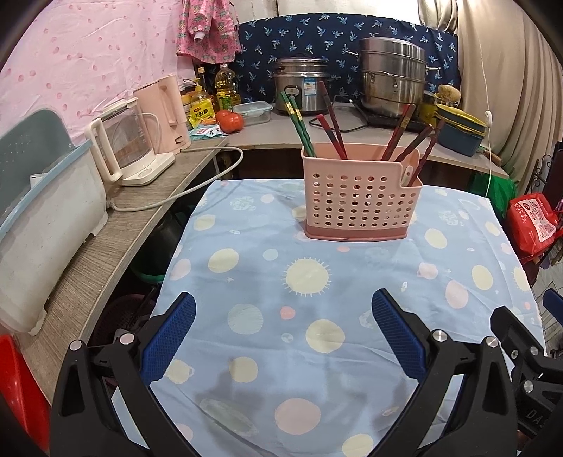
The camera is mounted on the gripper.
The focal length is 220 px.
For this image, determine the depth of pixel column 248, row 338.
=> 24.4 centimetres
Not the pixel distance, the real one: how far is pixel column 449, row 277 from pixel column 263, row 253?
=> 31.0 centimetres
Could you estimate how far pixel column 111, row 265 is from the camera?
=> 26.7 centimetres
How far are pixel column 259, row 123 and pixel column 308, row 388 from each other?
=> 83.5 centimetres
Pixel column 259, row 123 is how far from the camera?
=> 77.2 centimetres
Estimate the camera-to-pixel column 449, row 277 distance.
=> 26.2 centimetres
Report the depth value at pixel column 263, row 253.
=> 34.5 centimetres
